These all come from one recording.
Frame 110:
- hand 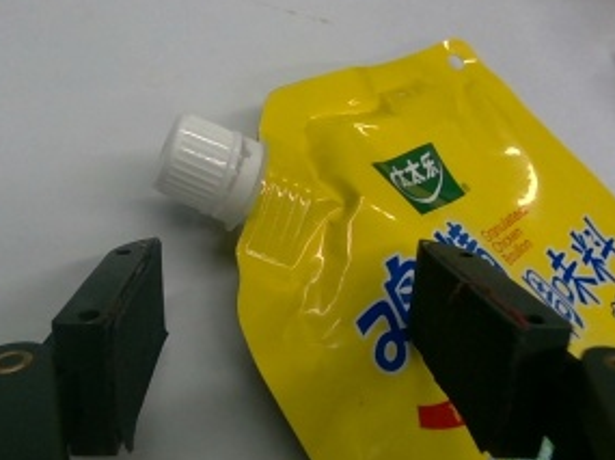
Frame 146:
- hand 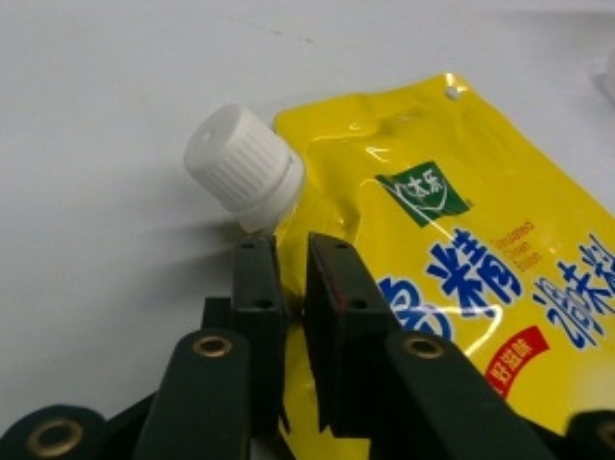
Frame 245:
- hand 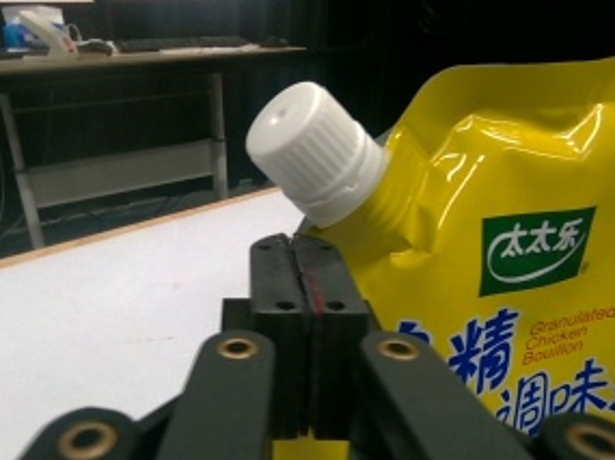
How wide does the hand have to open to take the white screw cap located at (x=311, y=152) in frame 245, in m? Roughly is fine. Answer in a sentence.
The real width of the white screw cap located at (x=311, y=152) in frame 245 is roughly 0.02m.
